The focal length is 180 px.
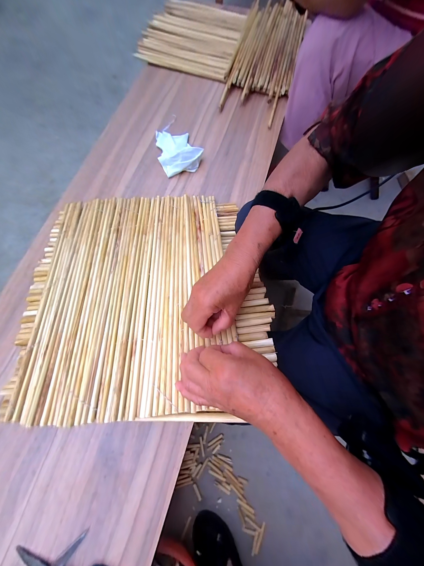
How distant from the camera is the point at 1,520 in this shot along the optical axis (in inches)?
11.84

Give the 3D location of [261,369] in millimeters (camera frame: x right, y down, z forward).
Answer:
(52, 90, 191)

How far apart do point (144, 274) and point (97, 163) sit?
1.249ft

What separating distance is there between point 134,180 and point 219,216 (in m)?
0.255

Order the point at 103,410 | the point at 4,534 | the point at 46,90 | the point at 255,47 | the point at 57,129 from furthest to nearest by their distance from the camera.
the point at 46,90 → the point at 57,129 → the point at 255,47 → the point at 4,534 → the point at 103,410

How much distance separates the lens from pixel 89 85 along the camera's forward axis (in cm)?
92.1

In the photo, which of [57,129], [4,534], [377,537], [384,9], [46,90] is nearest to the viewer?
[377,537]

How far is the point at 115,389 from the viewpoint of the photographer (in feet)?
0.822

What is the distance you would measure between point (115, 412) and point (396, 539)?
0.275 metres

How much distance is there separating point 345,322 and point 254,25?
0.880 metres

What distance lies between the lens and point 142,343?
0.941ft

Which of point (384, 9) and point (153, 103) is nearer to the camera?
point (384, 9)

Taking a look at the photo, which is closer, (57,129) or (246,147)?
(246,147)

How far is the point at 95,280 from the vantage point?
1.166 feet

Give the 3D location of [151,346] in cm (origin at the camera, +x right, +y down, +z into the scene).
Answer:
(-9.4, 9.8, 28.3)

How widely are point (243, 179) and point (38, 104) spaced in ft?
3.949

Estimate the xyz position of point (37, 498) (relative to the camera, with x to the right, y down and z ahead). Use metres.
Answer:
(-0.293, 0.362, 0.308)

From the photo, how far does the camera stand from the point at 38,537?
295 mm

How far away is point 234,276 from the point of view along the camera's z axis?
0.225 m

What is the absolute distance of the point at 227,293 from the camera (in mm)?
217

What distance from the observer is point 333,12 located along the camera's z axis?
0.376m

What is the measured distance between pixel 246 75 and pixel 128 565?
109.2 cm

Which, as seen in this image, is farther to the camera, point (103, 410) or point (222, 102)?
point (222, 102)
